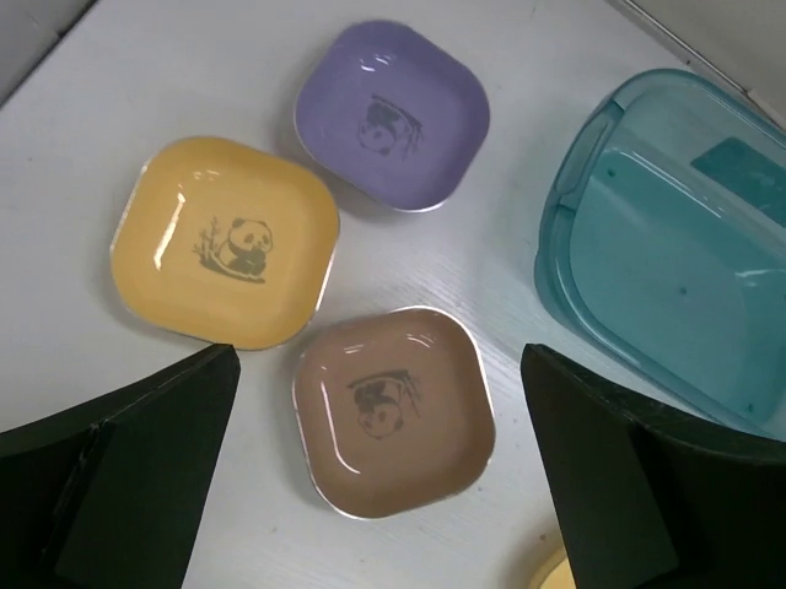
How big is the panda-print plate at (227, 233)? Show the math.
True size ≈ 14.4 cm
Edges: (126, 210), (325, 277)
Size in the image = √((325 − 126)² + (277 − 210)²) = 210 px
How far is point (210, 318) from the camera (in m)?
0.36
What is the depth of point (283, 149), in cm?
38.8
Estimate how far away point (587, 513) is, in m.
0.10
